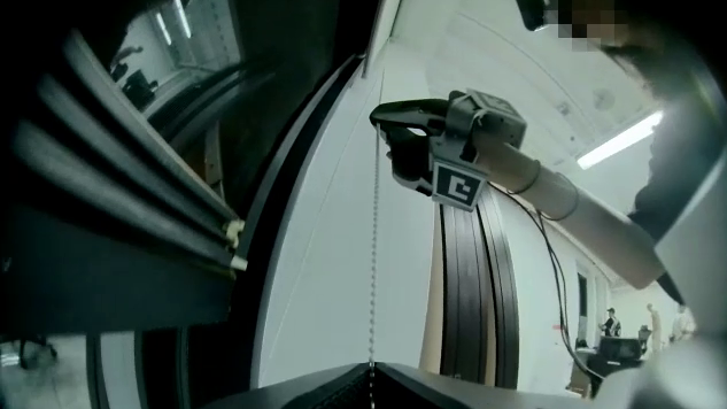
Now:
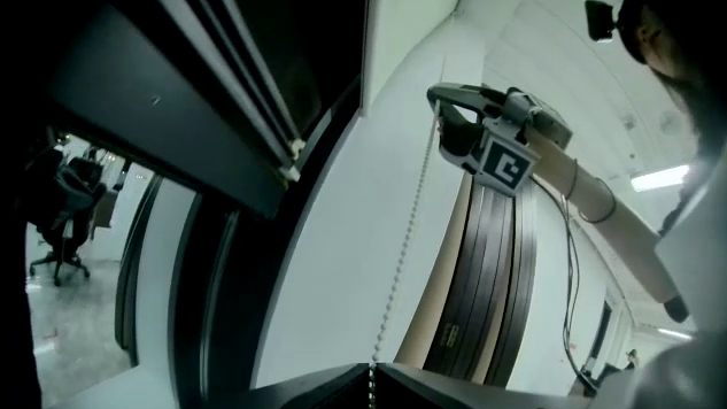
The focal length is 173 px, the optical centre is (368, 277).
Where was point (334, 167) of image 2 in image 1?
[286, 231]
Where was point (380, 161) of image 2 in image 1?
[337, 212]
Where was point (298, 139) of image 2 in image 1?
[234, 221]
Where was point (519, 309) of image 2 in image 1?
[508, 307]
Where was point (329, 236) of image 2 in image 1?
[301, 317]
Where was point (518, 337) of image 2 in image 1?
[515, 334]
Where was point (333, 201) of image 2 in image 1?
[295, 275]
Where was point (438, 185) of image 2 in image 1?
[407, 224]
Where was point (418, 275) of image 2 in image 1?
[411, 330]
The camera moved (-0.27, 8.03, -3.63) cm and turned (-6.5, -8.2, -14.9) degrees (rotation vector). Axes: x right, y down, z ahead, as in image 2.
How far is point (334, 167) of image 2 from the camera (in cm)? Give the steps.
Same point in image 1: (286, 231)
Lens distortion: too large to triangulate
Depth by eye ≈ 28.6 cm
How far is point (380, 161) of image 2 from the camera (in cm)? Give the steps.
Same point in image 1: (337, 212)
Lens distortion: too large to triangulate
Depth by eye ≈ 29.0 cm
